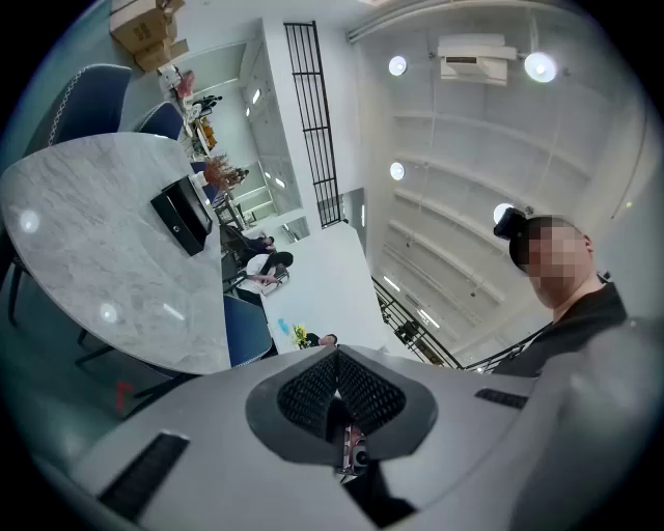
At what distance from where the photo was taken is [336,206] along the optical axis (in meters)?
5.071

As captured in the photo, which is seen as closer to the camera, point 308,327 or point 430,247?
point 308,327

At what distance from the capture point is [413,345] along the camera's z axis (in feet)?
13.238

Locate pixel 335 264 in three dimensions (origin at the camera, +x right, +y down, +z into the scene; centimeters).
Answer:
(3.9, -6.6, 429.7)

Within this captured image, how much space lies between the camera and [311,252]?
14.469ft

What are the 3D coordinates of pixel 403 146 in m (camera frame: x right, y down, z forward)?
(2.161, -3.802, 3.984)

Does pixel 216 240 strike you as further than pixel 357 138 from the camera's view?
No

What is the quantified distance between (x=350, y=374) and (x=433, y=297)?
23.007ft

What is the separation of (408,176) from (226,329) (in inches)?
230.93

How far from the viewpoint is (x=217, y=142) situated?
3.567 meters

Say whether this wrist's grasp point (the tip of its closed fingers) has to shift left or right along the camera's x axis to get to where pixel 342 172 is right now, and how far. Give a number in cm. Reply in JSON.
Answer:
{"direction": "right", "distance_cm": 25.4}

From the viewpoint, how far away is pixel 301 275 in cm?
397.8

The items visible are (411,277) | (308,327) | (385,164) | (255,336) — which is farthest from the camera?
(411,277)

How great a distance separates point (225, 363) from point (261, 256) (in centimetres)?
166.1

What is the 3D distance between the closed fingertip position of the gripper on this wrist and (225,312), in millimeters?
759

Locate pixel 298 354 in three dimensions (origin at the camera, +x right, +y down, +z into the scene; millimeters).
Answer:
(-23, 57, 93)

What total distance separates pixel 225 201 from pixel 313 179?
255.7 cm

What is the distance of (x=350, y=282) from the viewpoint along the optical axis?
4.083 m

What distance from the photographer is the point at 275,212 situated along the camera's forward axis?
6.007m

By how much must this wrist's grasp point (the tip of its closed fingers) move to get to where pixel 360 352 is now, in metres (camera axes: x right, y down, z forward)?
(0.009, 0.002, -0.015)

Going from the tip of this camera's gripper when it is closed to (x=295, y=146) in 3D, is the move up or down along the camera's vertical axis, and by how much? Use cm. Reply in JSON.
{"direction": "up", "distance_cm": 309.6}

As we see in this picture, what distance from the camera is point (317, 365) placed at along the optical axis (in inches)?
3.37

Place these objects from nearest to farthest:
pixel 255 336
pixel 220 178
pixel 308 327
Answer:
1. pixel 255 336
2. pixel 220 178
3. pixel 308 327

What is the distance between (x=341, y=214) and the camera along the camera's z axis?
17.809ft

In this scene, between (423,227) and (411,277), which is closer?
(423,227)

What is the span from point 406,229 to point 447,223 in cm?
166.5

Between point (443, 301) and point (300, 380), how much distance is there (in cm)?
689.1
